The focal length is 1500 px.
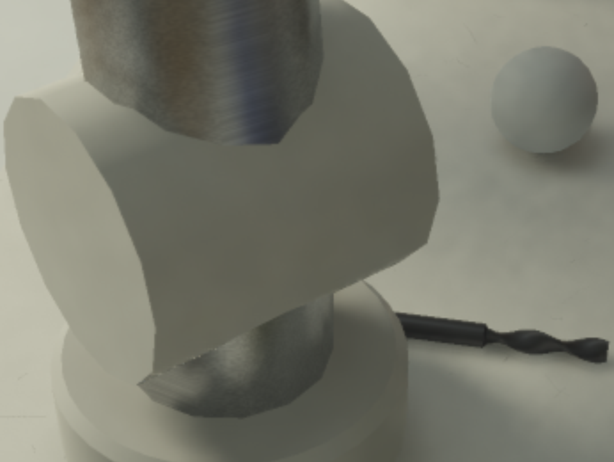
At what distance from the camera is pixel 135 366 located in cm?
42.1

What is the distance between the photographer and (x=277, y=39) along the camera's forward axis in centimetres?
39.4

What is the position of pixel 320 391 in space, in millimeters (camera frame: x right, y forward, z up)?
(4, 467, -50)

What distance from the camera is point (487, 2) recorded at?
2.385ft

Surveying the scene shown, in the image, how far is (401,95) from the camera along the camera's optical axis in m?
0.426

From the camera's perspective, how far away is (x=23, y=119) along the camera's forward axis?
1.384 ft

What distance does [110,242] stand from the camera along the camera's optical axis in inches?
15.74

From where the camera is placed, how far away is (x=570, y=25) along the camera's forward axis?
70.8 centimetres

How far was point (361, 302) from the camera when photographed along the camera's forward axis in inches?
19.71

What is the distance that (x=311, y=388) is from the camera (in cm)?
46.9
